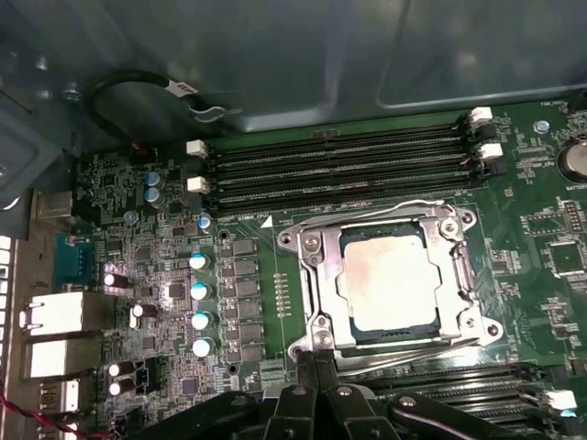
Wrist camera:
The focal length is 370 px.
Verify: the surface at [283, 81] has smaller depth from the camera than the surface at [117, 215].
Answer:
Yes.
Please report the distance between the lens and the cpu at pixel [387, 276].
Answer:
About 17.5 centimetres.
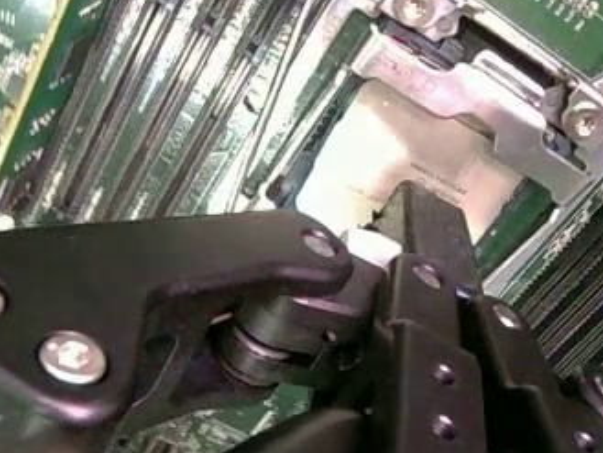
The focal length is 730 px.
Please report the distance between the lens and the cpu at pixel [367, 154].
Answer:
About 16.7 centimetres.
